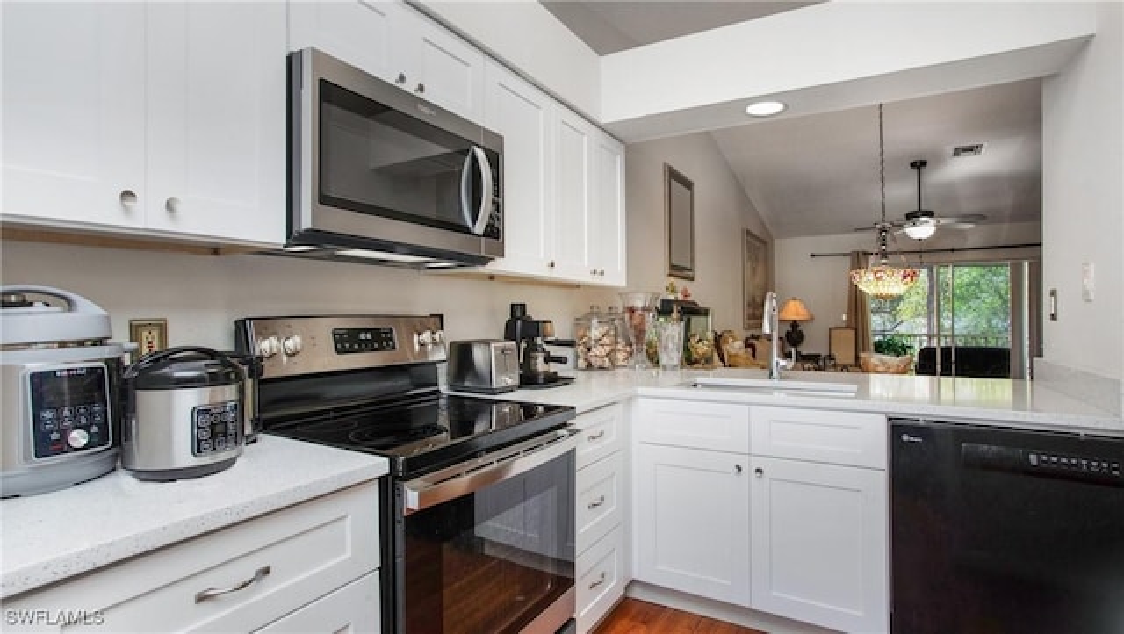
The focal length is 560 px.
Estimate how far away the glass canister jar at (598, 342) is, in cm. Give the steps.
Opposite edges: (594, 307), (594, 369)
True span ~ 31.4 cm
Apparent span = 369 - 307 = 62 px
Distance = focal length * true span / apparent span = 560 * 31.4 / 62 = 283.6 cm
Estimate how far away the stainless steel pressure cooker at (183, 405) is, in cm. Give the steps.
Opposite edges: (185, 345), (184, 479)
True span ~ 22.4 cm
Apparent span = sqrt((185 - 184)**2 + (479 - 345)**2) = 134 px
Distance = focal length * true span / apparent span = 560 * 22.4 / 134 = 93.6 cm
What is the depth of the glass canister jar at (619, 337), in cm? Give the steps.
Opposite edges: (617, 308), (624, 367)
True span ~ 30.7 cm
Apparent span = sqrt((624 - 617)**2 + (367 - 308)**2) = 59 px
Distance = focal length * true span / apparent span = 560 * 30.7 / 59 = 291.4 cm
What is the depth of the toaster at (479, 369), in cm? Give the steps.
Opposite edges: (446, 366), (519, 366)
True span ~ 25.6 cm
Apparent span = 519 - 446 = 73 px
Distance = focal length * true span / apparent span = 560 * 25.6 / 73 = 196.4 cm
